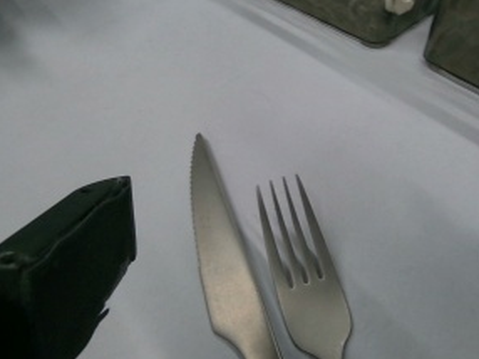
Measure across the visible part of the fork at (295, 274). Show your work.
Real size ≈ 2.3 cm
Endpoints: (275, 281), (333, 263)
Apparent size = sqrt((333 - 275)^2 + (281 - 263)^2) = 61 px
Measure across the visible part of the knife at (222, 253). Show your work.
Real size ≈ 1.8 cm
Endpoints: (200, 261), (243, 246)
Apparent size = sqrt((243 - 200)^2 + (261 - 246)^2) = 46 px
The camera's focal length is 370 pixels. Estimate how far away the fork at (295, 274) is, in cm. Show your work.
Depth = focal length * real size / apparent size = 370 * 2.3 / 61 = 14.0 cm
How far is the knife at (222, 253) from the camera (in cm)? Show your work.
Depth = focal length * real size / apparent size = 370 * 1.8 / 46 = 14.5 cm
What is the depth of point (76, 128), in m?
0.208
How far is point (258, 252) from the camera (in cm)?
14.8
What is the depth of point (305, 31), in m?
0.243
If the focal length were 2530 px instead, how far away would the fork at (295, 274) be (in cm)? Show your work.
Depth = focal length * real size / apparent size = 2530 * 2.3 / 61 = 95.4 cm
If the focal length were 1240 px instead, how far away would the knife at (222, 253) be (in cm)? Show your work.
Depth = focal length * real size / apparent size = 1240 * 1.8 / 46 = 48.5 cm
